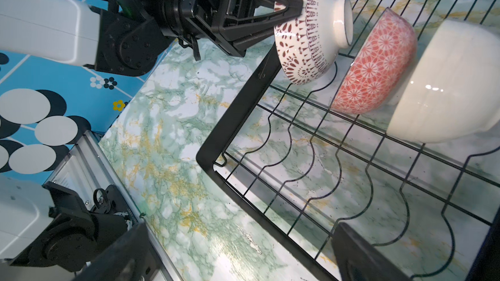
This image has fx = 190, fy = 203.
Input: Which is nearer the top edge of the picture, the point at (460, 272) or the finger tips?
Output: the finger tips
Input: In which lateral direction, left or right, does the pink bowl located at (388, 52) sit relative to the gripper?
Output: right
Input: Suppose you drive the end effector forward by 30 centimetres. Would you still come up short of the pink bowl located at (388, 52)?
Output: no
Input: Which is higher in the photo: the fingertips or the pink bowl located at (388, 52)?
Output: the pink bowl located at (388, 52)
